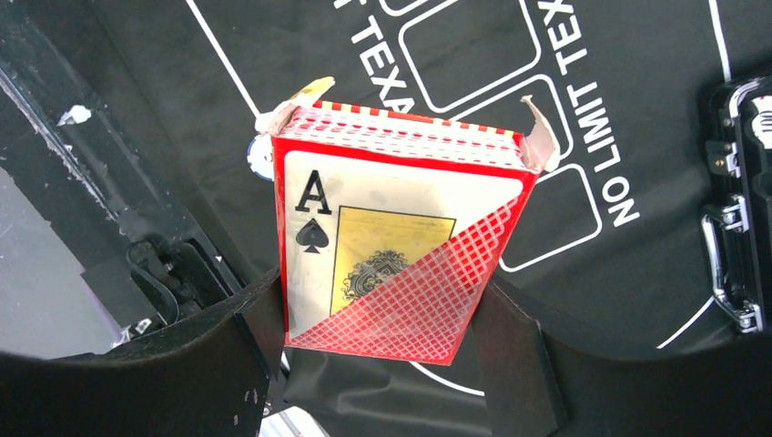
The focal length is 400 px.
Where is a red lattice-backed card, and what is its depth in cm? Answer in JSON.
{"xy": [403, 187], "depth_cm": 9.7}
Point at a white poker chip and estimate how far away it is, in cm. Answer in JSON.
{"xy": [261, 147], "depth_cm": 32.2}
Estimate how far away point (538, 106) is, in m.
0.314
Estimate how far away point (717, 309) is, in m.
0.376
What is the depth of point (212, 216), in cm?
34.2
